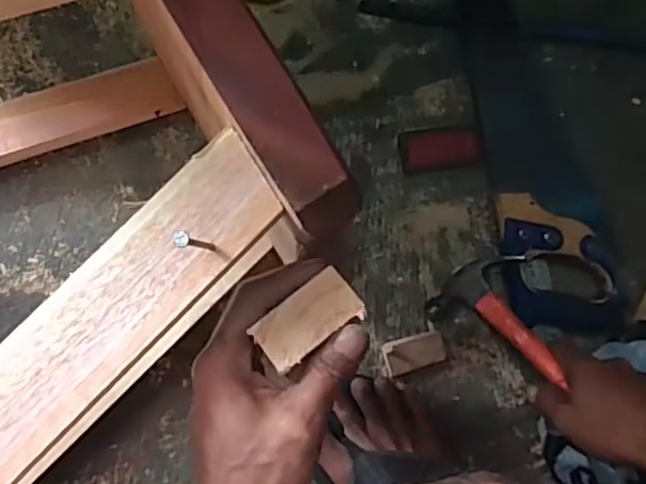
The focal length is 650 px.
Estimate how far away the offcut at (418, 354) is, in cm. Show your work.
Opposite edges: (384, 362), (444, 343)
Actual span ≈ 6.0 cm
Span in pixels = √((444 − 384)² + (362 − 343)²) = 63 px
Depth = focal length × actual span / span in pixels = 650 × 6.0 / 63 = 61.9 cm
